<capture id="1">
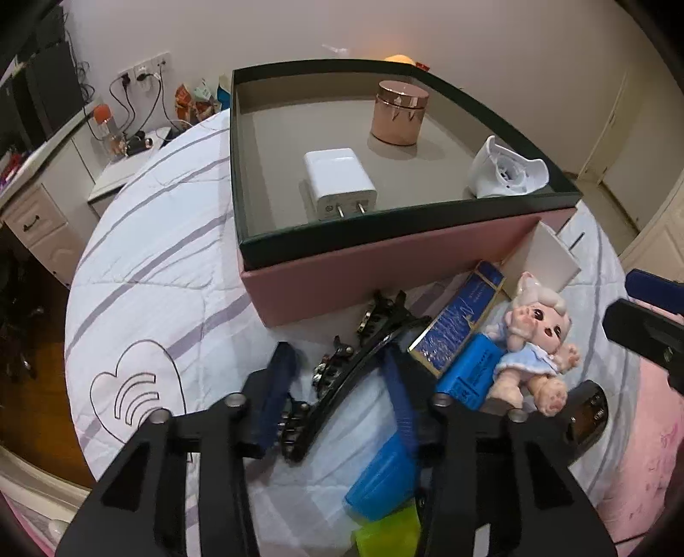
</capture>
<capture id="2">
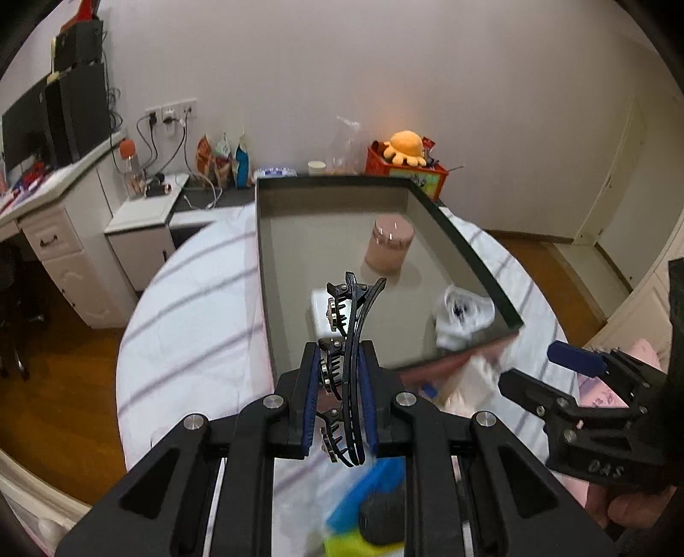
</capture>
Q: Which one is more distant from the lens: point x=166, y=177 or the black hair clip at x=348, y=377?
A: point x=166, y=177
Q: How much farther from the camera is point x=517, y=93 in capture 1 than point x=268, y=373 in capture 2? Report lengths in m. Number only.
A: 0.794
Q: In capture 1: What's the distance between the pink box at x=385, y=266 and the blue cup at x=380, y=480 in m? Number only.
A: 0.090
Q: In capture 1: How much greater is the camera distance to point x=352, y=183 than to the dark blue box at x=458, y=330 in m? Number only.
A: 0.034
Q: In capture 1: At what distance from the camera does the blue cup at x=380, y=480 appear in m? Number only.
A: 0.080
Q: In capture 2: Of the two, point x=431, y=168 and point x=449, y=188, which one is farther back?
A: point x=449, y=188
